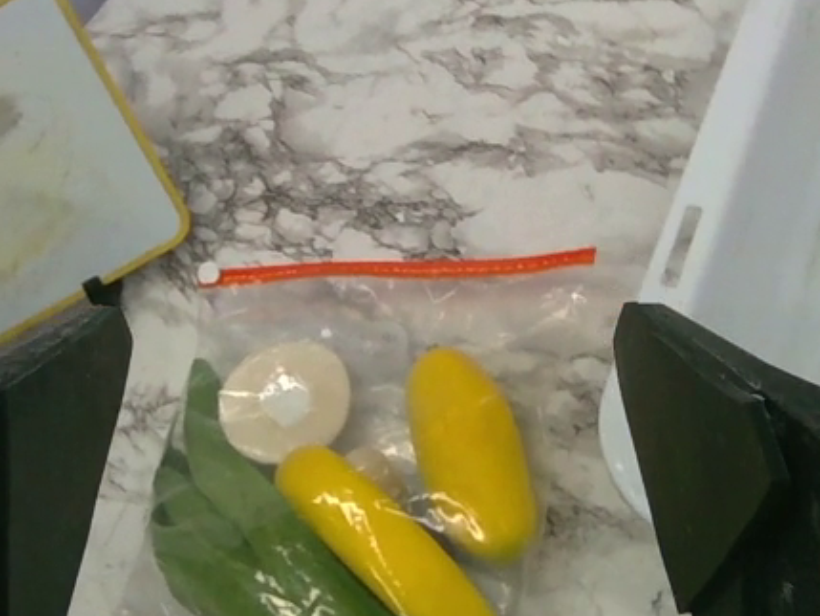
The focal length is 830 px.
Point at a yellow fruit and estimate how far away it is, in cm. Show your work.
Pixel: (356, 519)
Opposite edges: (369, 588), (425, 532)
Size in pixels = √((425 − 369)² + (588 − 532)²) = 79 px
Real size ≈ 3.5 cm
Distance = focal length × real size ÷ size in pixels = 830 × 3.5 ÷ 79 = 36.8 cm
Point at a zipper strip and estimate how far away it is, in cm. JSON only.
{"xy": [486, 268], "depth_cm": 52.2}
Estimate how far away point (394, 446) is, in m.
0.485
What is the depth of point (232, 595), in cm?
39.8
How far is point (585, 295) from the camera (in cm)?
49.4
